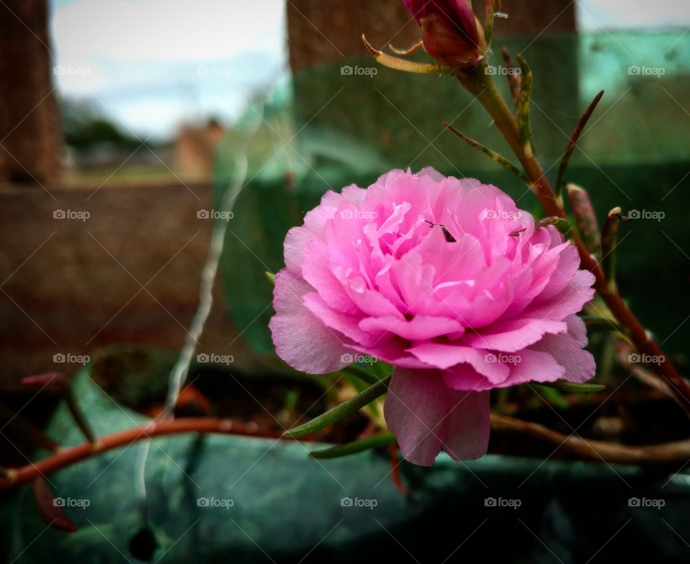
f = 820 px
Operator: How far away does the pink petal at (435,417) sit from the point where this was shot?
Robot: 11.1cm
Operator: How far is the ruffled pink petal at (512,334) from where the picture was taken?
Robot: 10.7cm
Operator: need distance the green leaf at (341,410) to the pink petal at (435,417)
Robot: 1.7cm
Operator: Give me the depth of the pink flower at (431,301).
Robot: 10.6cm
Operator: what is distance of the point at (561,301) to the camera
Robot: 11.5cm
Operator: how far apart the ruffled pink petal at (512,334) and the pink flower at (431,301)
Robot: 1.2cm
Operator: Estimate the distance from the camera to the green leaf at (341,410).
Robot: 12.1cm
